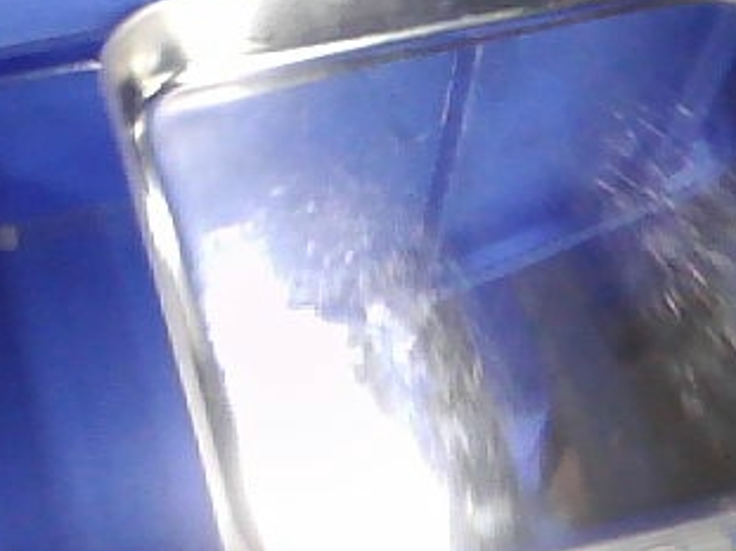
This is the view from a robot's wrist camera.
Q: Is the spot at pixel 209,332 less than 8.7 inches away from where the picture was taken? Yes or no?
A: no
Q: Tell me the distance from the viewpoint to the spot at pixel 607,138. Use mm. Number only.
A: 389
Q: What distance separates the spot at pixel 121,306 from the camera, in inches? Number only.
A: 34.0
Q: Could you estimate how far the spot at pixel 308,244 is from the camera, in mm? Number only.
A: 349
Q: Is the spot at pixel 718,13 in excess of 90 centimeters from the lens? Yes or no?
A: no
